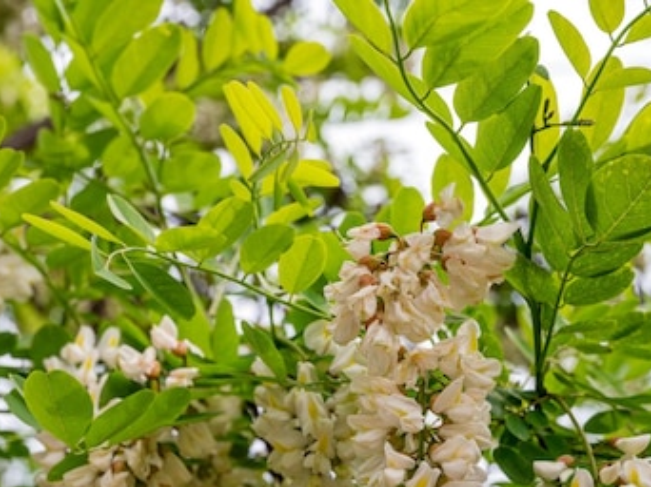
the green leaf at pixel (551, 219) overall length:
4 cm
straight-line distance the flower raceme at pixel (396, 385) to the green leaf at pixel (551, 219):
9 cm
